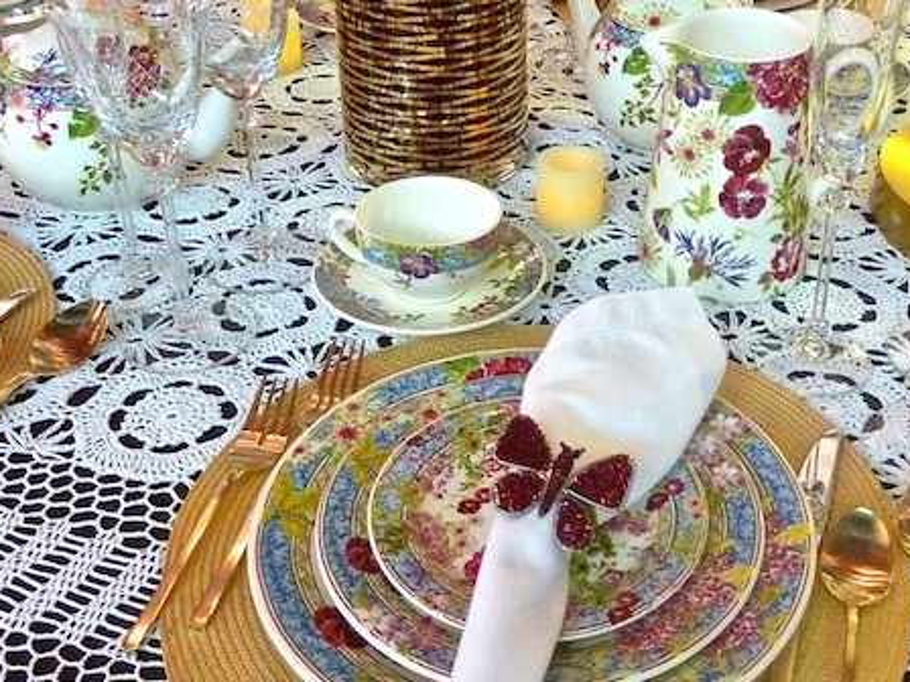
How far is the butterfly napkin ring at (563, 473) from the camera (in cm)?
54.2
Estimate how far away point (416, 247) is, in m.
0.756
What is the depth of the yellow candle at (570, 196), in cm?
88.0
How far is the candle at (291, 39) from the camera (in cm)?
114.7
